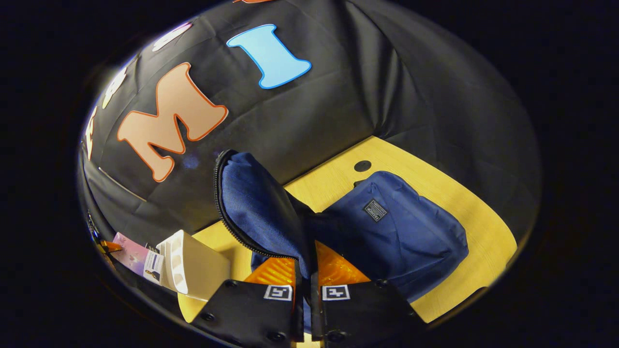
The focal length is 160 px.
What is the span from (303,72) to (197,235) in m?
0.874

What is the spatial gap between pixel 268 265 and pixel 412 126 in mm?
643

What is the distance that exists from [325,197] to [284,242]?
0.327m

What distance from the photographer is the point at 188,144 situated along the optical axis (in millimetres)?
333

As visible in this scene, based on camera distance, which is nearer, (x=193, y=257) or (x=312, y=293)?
(x=312, y=293)

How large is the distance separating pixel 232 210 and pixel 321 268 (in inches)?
2.98

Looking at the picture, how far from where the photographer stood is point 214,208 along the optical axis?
52.2 centimetres

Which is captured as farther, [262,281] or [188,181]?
[188,181]

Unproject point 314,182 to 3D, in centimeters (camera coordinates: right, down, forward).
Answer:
(1.5, 1.7, 48.1)

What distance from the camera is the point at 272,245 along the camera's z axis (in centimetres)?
9.5

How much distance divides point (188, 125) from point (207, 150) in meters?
0.106

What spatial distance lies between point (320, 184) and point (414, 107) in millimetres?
485

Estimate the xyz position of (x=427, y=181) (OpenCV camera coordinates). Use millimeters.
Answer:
(265, 9, 276)

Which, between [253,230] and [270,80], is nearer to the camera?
[253,230]

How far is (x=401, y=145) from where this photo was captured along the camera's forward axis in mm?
521

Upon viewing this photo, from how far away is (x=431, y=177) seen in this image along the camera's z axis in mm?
275

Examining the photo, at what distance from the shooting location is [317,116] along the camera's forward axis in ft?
1.378

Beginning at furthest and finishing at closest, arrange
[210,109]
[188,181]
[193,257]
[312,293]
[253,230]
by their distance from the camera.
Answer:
[188,181]
[210,109]
[193,257]
[253,230]
[312,293]

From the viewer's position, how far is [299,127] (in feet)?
1.399

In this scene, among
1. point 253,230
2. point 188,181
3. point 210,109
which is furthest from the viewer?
point 188,181

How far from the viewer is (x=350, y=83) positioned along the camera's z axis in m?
0.376

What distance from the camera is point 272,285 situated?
63mm

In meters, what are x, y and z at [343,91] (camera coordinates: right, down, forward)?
(0.100, -0.296, 0.387)
